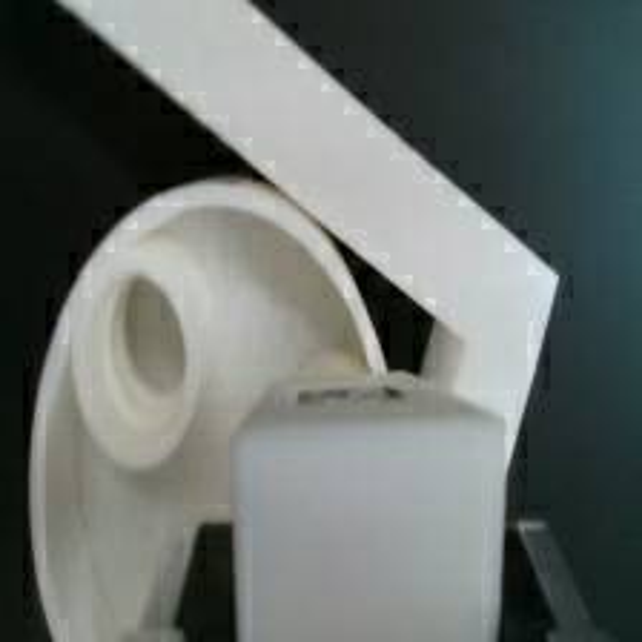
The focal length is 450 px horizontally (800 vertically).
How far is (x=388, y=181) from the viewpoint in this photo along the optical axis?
12.4cm

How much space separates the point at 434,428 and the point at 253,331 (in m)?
0.090

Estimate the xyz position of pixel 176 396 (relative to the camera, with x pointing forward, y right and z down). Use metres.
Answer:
(0.142, -0.047, 0.014)

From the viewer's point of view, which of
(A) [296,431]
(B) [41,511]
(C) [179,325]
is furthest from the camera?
(C) [179,325]

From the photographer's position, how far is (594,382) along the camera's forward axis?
0.162 metres

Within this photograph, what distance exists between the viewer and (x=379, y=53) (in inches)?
5.89

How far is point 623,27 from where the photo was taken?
0.502 feet

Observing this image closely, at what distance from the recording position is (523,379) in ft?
0.427

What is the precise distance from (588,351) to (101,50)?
174 mm

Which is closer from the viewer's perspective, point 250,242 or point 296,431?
point 296,431

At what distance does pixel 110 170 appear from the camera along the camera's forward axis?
148mm

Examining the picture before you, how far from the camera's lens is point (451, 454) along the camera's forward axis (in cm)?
6.4

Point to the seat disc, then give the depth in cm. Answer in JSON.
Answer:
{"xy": [202, 359], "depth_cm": 13.9}

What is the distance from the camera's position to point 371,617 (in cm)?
6.5

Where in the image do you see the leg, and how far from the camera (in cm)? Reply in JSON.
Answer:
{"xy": [368, 517], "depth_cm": 6.4}

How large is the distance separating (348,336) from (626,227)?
4.00 inches

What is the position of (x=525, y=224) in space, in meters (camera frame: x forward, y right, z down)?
(0.156, 0.069, -0.018)

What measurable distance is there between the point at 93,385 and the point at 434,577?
0.107 m

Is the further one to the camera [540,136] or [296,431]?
[540,136]
